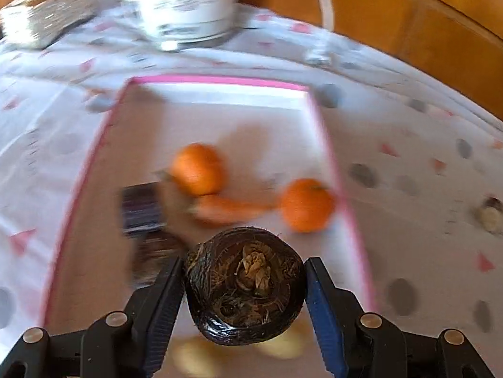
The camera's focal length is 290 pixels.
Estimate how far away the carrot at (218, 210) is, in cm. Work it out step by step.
Physical size ≈ 4.6 cm
Endpoints: (191, 205), (255, 218)
Apparent size = √((255 - 191)² + (218 - 205)²) = 65 px
Distance from the camera = focal length × physical size / apparent size = 290 × 4.6 / 65 = 20.5 cm
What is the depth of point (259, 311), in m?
0.097
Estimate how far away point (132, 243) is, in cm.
19.0
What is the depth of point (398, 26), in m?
0.389
